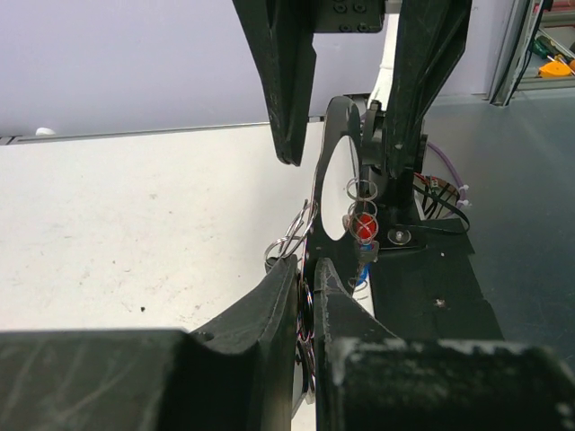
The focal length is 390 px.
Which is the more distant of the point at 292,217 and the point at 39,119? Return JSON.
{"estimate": "point at 39,119"}
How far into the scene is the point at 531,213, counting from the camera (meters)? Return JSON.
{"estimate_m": 0.513}
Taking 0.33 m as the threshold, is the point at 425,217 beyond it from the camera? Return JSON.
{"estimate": true}
